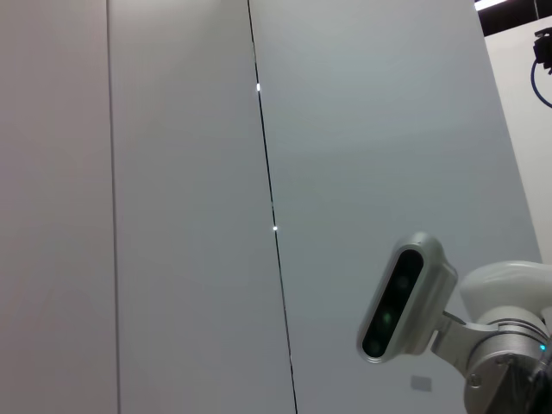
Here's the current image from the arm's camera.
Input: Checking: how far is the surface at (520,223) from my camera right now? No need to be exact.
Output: about 80 centimetres
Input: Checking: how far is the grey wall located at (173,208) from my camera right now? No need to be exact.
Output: about 68 centimetres
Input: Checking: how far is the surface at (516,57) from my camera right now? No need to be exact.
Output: about 229 centimetres
